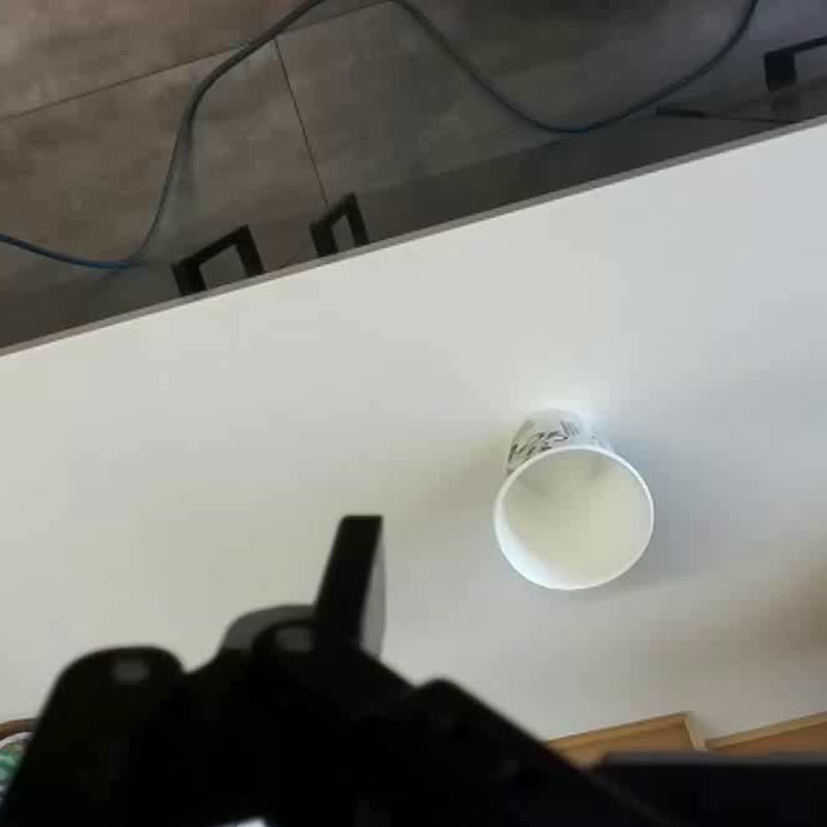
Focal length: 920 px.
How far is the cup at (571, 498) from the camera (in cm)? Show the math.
Actual span ≈ 8.9 cm
Endpoints: (509, 561), (616, 454)
Apparent span = sqrt((616 - 509)^2 + (561 - 454)^2) = 151 px
Depth = focal length * actual span / apparent span = 920 * 8.9 / 151 = 54.2 cm
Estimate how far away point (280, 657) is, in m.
0.11
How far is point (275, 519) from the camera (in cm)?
63.6
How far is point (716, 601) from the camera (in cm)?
65.2
